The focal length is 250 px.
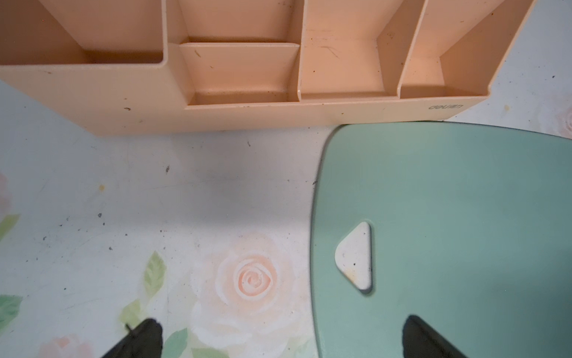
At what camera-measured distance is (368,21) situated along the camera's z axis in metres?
0.194

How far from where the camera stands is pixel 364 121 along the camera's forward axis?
232 millimetres

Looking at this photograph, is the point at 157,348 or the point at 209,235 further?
the point at 209,235

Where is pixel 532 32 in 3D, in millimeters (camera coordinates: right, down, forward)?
(286, -159, 288)

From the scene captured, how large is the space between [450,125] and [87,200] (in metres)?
0.334

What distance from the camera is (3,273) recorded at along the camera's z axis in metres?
0.181

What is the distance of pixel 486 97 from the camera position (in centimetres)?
20.5

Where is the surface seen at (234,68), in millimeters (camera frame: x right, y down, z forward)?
(-37, -74, 177)

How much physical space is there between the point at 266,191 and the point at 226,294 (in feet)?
0.276

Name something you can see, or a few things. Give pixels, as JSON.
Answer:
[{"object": "peach file organizer", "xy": [241, 38]}]

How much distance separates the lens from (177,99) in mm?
156

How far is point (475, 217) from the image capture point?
0.244 metres

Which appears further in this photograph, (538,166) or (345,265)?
(538,166)

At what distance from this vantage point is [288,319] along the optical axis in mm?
207

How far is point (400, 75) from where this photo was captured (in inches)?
7.48

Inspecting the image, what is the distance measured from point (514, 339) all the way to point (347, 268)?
6.65 inches

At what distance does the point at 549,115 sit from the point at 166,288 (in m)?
0.418

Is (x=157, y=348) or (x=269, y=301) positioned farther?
(x=269, y=301)
